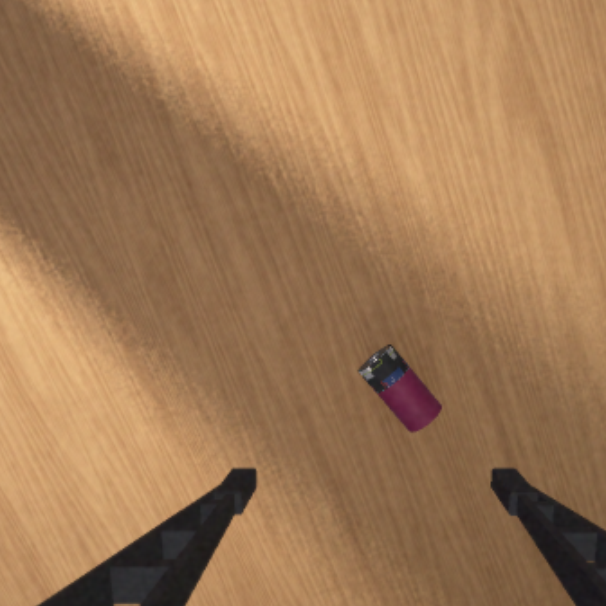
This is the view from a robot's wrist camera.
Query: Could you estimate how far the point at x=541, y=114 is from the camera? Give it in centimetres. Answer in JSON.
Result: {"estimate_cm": 24.5}
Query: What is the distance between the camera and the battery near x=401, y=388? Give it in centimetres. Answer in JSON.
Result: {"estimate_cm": 23.4}
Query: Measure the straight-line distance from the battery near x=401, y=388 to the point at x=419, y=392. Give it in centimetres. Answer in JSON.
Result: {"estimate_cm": 1.2}
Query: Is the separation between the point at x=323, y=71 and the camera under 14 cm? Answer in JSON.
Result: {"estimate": false}
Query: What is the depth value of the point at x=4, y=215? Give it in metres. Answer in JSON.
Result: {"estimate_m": 0.290}
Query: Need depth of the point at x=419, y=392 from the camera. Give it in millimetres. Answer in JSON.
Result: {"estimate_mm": 235}
